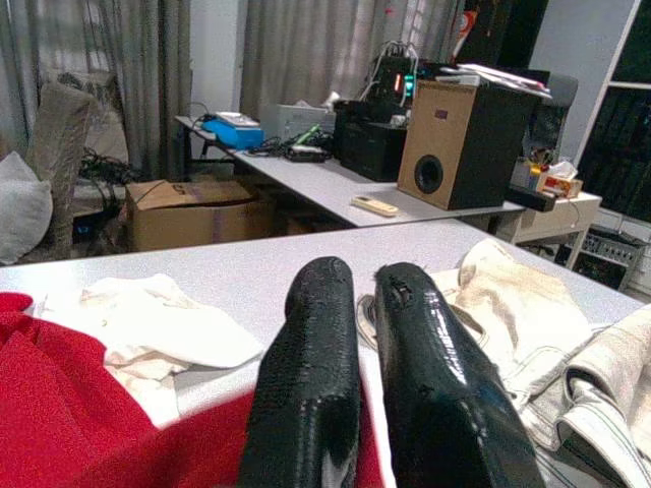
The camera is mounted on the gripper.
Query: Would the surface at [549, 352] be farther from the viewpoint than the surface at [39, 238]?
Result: no
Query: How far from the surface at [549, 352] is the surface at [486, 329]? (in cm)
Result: 8.0
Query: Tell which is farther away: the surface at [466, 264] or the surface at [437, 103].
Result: surface at [437, 103]
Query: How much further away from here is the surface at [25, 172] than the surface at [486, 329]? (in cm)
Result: 64.1
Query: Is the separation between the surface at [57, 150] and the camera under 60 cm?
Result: no
